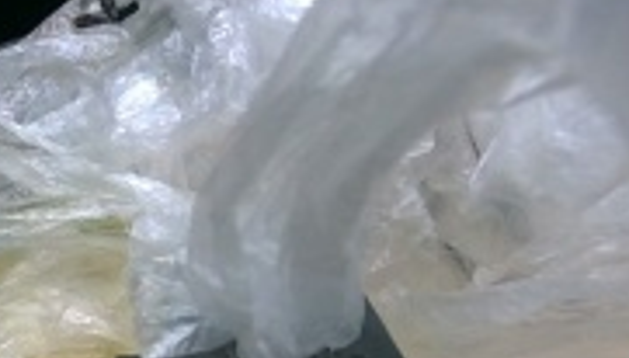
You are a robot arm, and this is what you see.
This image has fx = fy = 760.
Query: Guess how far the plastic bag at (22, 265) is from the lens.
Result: Approximately 141 mm.
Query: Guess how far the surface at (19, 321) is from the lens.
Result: Approximately 130 mm.
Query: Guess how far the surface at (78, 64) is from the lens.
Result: Approximately 175 mm.
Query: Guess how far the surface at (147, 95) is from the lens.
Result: Approximately 170 mm.
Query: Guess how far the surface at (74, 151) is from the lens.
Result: Approximately 161 mm.
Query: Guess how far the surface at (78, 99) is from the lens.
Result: Approximately 169 mm.
